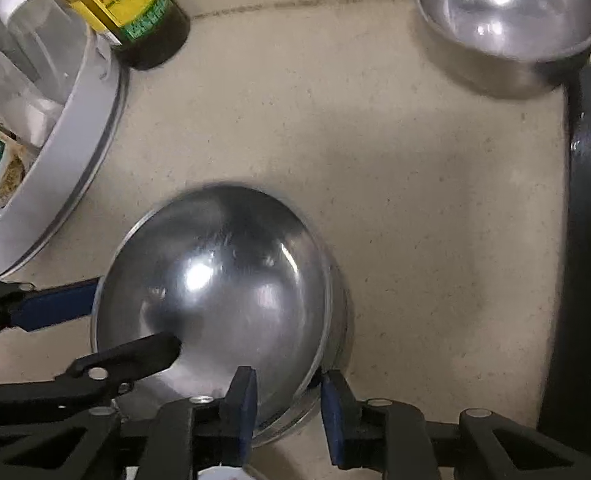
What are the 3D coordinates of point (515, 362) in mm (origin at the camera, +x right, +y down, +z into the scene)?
(108, 58, 199)

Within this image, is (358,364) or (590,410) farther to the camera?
(358,364)

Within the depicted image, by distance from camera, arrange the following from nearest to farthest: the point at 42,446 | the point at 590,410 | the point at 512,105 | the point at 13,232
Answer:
the point at 42,446 → the point at 590,410 → the point at 512,105 → the point at 13,232

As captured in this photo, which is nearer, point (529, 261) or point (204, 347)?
point (204, 347)

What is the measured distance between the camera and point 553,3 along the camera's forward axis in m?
0.217

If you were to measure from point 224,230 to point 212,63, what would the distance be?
229 mm

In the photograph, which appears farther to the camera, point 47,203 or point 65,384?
point 47,203

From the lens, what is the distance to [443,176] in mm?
249

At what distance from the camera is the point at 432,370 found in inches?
8.34

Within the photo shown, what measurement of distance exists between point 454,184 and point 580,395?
5.18 inches

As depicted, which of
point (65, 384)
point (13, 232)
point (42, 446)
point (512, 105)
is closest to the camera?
point (42, 446)

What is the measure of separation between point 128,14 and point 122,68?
0.227ft

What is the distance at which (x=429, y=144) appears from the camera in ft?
0.852

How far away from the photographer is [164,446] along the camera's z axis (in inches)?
2.85

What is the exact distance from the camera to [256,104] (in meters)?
0.318

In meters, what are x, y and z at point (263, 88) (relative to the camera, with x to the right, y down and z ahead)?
(-0.023, -0.111, 0.322)

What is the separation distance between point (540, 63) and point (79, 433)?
0.774ft

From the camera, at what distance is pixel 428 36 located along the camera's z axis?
0.291m

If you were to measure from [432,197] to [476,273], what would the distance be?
50 mm

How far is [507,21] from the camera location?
240mm

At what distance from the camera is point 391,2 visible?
1.038 ft

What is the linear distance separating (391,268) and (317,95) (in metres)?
0.135

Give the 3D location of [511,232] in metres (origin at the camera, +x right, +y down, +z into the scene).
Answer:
(0.115, -0.006, 0.224)
